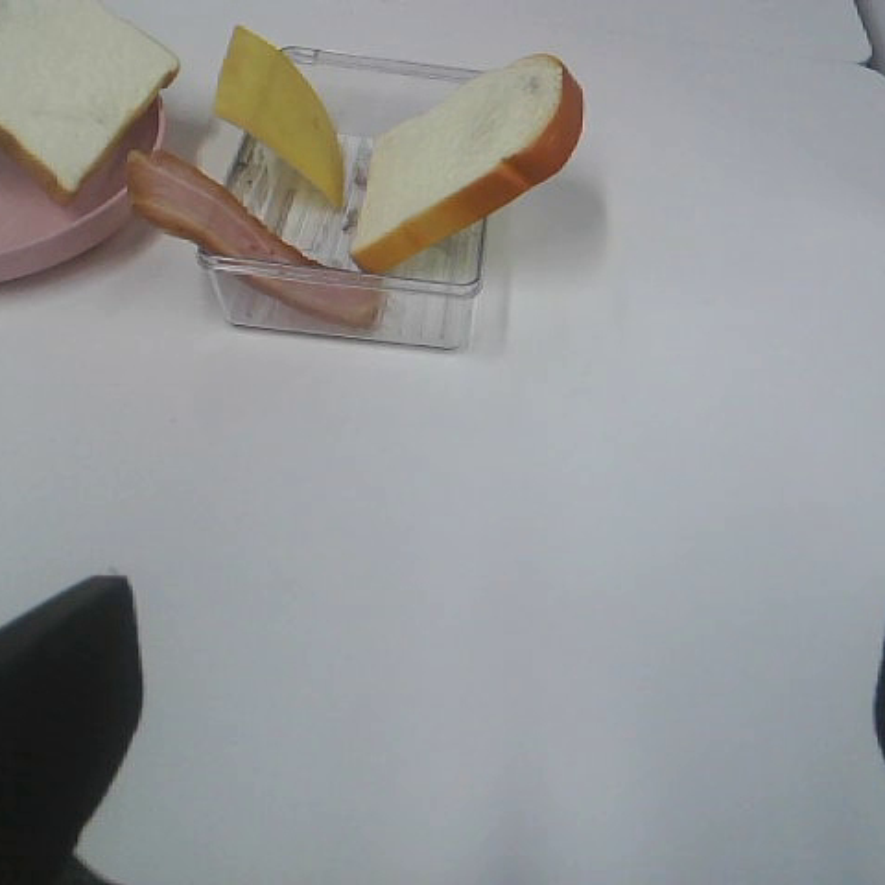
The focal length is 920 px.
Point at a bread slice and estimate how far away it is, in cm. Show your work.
Location: (504, 133)
Edge pixels: (358, 220), (579, 87)
Span in the image = √((579 − 358)² + (220 − 87)²) = 258 px
Actual span ≈ 13.0 cm
Depth = focal length × actual span ÷ span in the image = 920 × 13.0 ÷ 258 = 46.4 cm
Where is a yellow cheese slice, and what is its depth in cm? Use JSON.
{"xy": [266, 96], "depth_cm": 49.1}
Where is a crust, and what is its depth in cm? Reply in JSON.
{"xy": [528, 166], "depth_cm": 42.8}
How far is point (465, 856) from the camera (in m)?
0.314
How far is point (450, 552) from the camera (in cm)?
38.8
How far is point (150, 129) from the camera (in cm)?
51.3
